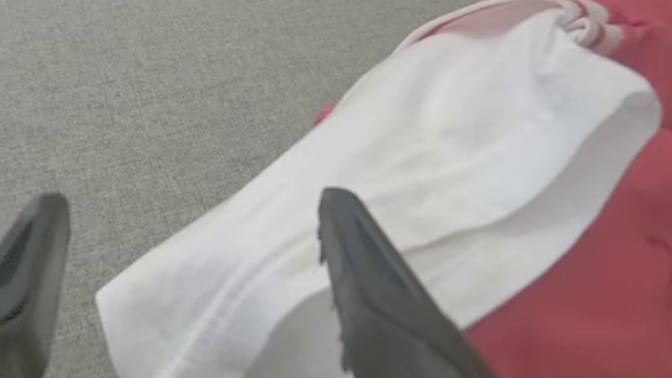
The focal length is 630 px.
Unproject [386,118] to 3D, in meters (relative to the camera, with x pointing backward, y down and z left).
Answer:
(-0.160, -0.017, -0.012)

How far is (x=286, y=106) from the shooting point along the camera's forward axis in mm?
240

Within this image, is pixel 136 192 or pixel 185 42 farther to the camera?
pixel 185 42

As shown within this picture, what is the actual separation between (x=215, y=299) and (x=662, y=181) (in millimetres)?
115

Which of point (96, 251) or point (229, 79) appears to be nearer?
point (96, 251)

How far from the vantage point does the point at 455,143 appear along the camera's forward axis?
0.154m

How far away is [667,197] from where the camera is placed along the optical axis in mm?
177

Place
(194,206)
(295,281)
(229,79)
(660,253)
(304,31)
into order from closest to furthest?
(295,281)
(660,253)
(194,206)
(229,79)
(304,31)

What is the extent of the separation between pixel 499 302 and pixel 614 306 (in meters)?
0.037

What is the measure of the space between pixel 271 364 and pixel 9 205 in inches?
4.35

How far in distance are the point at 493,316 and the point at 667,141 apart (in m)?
0.077

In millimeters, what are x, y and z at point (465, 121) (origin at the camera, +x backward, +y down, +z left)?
(-157, -16, -29)

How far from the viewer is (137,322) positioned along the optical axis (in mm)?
140

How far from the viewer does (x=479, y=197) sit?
14.5 cm

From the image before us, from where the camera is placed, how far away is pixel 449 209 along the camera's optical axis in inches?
5.71

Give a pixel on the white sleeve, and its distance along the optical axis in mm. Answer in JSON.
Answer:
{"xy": [435, 179], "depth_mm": 150}

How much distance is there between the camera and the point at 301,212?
0.143 meters

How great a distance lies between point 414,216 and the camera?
0.145m
